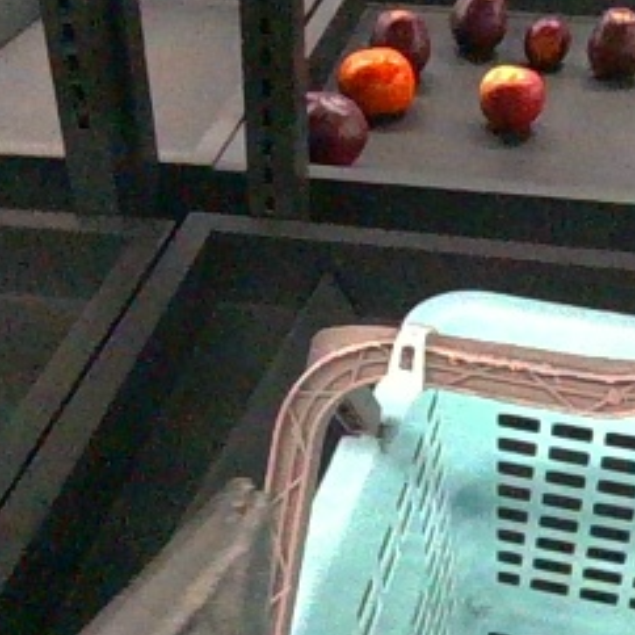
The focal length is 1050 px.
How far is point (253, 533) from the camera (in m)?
0.093
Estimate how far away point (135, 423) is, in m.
0.696
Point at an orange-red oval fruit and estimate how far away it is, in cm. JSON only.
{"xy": [376, 74], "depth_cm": 118.1}
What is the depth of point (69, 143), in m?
0.853
